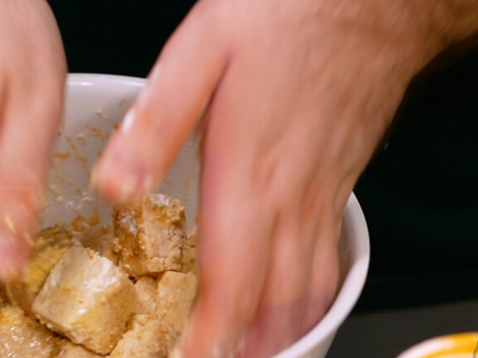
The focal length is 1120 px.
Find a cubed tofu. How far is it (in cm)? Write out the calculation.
Position in the image: (86, 300)
Edges: (59, 260), (116, 343)
Size in pixels = √((116 - 59)² + (343 - 260)²) = 101 px
Physical size ≈ 2.9 cm
Depth = focal length · physical size / size in pixels = 1120 · 2.9 / 101 = 32.2 cm
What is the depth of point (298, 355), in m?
0.266
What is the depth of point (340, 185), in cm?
29.8
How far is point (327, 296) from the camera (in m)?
0.296
